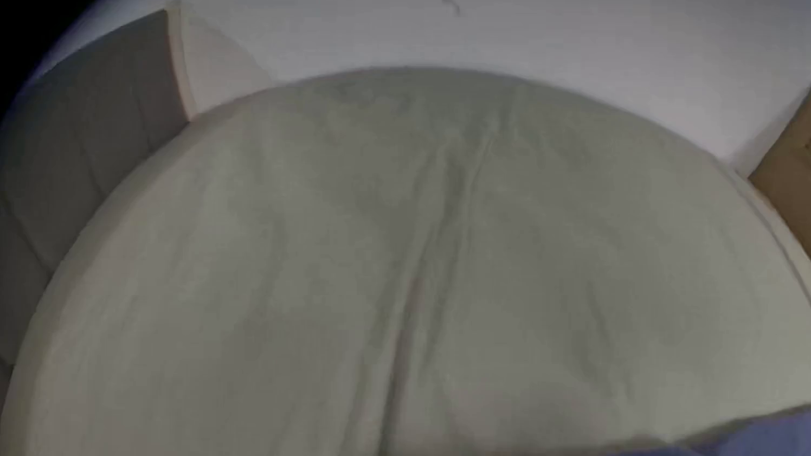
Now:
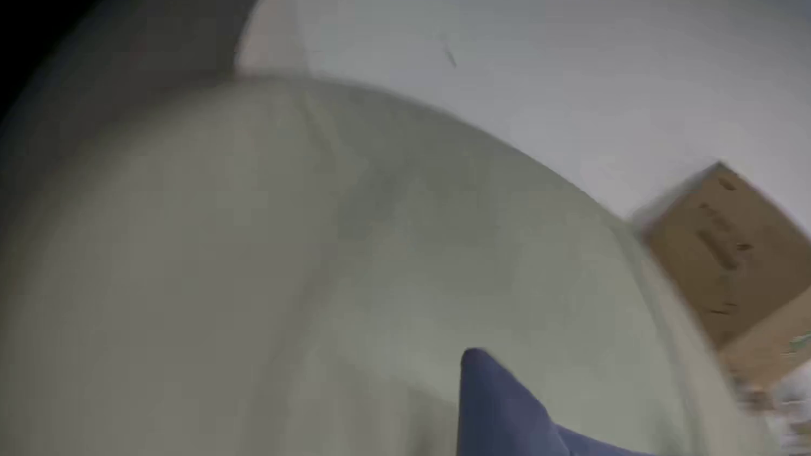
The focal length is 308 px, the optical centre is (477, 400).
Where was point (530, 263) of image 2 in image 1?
[733, 372]
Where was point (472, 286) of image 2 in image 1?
out of view
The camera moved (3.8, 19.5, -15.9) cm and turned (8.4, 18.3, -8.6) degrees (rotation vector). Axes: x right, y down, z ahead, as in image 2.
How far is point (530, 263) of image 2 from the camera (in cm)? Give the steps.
Match in image 1: (733, 372)
Lens distortion: too large to triangulate
Estimated depth: about 34.9 cm
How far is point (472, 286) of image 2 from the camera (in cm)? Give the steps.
Match in image 1: out of view, so can't triangulate
Estimated depth: about 26.2 cm
